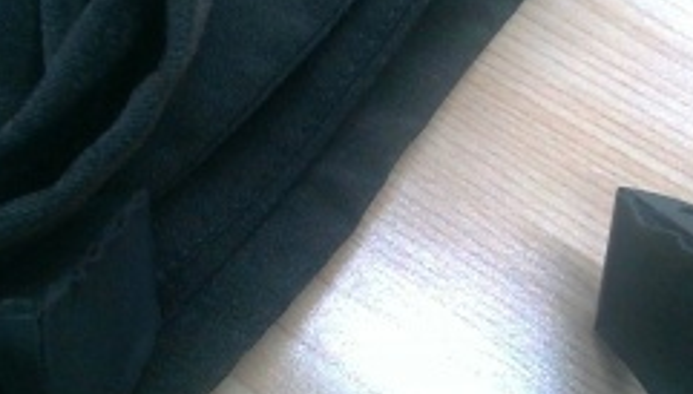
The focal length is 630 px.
Q: Need to know if the spot at pixel (510, 24) is further from the camera than the spot at pixel (127, 375). Write 1 for yes and 0 for no.
A: 1
Q: For this image, determine the depth of the spot at pixel (130, 12). Answer in cm.
A: Somewhere near 8.6 centimetres.
Q: Looking at this photo, is the spot at pixel (53, 343) or the spot at pixel (496, 107) farther from where the picture was taken?
A: The spot at pixel (496, 107), by depth.
Q: Need depth of the spot at pixel (24, 76) from the camera. Answer in cm.
A: Approximately 10.7 centimetres.
Q: Give the depth of the spot at pixel (162, 337) relative to the camera. Answer in cm.
A: It's roughly 9.7 centimetres from the lens.
Q: Quick check: how far is the spot at pixel (130, 12) from the spot at pixel (510, 24)? Answer in cm.
A: Just about 9.3 centimetres.
